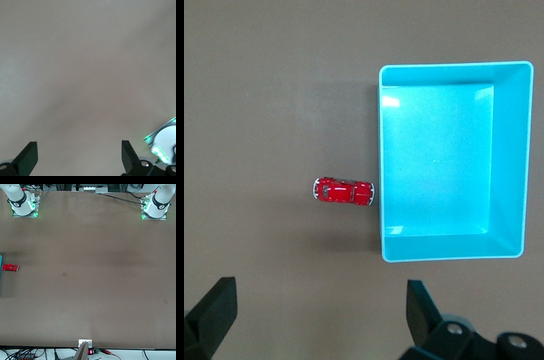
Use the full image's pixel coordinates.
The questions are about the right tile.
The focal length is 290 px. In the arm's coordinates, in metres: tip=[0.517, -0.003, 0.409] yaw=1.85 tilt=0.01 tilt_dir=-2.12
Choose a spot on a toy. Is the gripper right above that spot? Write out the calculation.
Toy: at (343, 191)
Going straight down, the gripper lands at: (337, 192)
Gap right in the image ~ 0.011 m
Gap up in the image ~ 0.001 m
Image right, in the arm's axes = (cos(yaw), sin(yaw)) = (cos(1.85), sin(1.85)) = (-0.276, 0.961)
Image up, in the arm's axes = (-sin(yaw), cos(yaw)) = (-0.961, -0.276)
Move = gap right * image right + gap up * image up = 0.011 * (-0.276, 0.961) + 0.001 * (-0.961, -0.276) = (-0.004, 0.010) m
Target = tip + move = (0.517, -0.003) + (-0.004, 0.010) = (0.513, 0.007) m
Distance to move = sqrt((-0.004)**2 + 0.010**2) = 0.011 m
Lined up (within 0.02 m)? 0.011 < 0.02, so yes
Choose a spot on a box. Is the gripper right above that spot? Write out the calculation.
Box: at (453, 256)
Going straight down, the gripper lands at: (337, 192)
Gap right in the image ~ 0.199 m
Gap up in the image ~ -0.108 m
Image right, in the arm's axes = (cos(yaw), sin(yaw)) = (cos(1.85), sin(1.85)) = (-0.276, 0.961)
Image up, in the arm's axes = (-sin(yaw), cos(yaw)) = (-0.961, -0.276)
Move = gap right * image right + gap up * image up = 0.199 * (-0.276, 0.961) + (-0.108) * (-0.961, -0.276) = (0.049, 0.221) m
Target = tip + move = (0.517, -0.003) + (0.049, 0.221) = (0.566, 0.218) m
Distance to move = sqrt(0.049**2 + 0.221**2) = 0.226 m
Lined up (within 0.02 m)? 0.226 >= 0.02, so no
